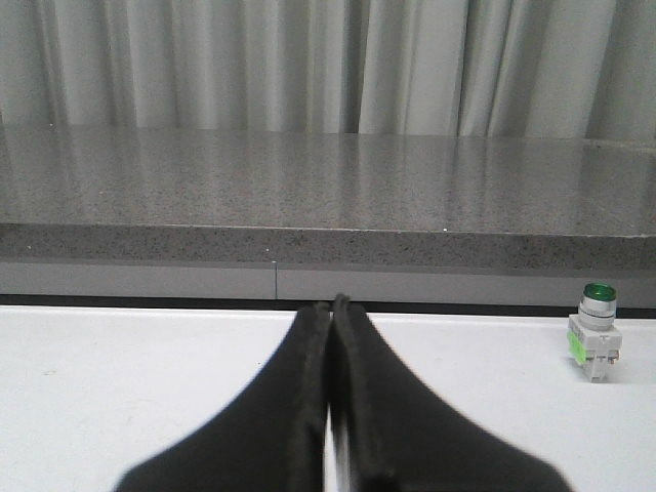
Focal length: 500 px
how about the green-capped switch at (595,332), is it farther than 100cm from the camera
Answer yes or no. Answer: No.
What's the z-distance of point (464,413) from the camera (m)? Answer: Around 0.395m.
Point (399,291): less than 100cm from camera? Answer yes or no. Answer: Yes.
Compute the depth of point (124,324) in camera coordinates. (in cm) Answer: Its depth is about 49.3cm.
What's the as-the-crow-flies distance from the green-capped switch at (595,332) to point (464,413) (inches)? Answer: Straight line: 5.2in.
